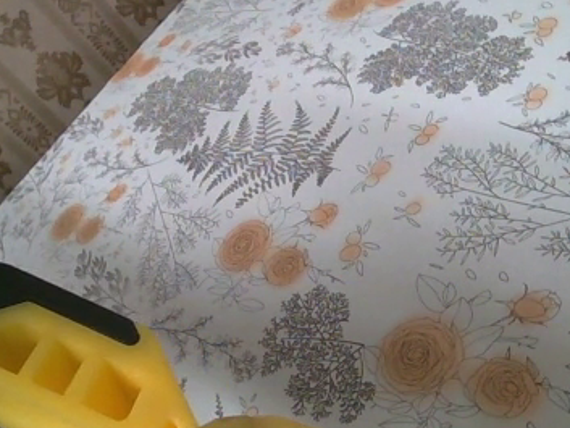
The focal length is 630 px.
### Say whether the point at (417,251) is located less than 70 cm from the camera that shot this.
Yes.

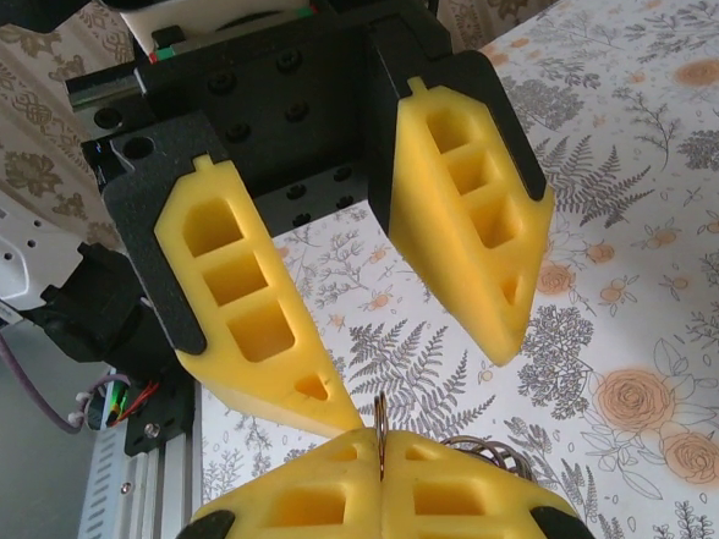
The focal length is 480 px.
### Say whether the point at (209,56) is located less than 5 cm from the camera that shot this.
No.

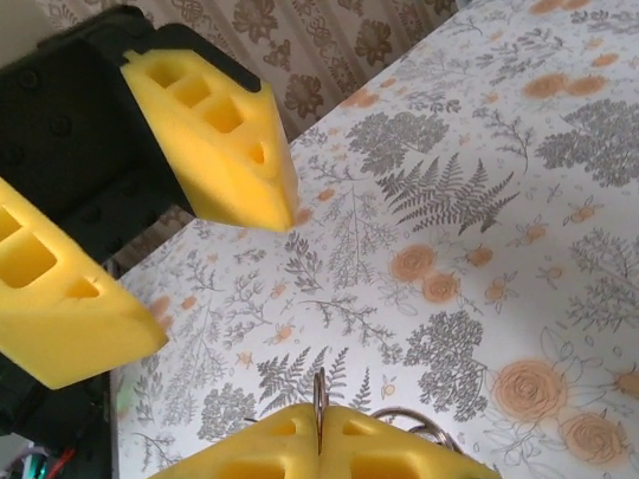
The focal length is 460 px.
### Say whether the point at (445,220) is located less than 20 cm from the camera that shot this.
No.

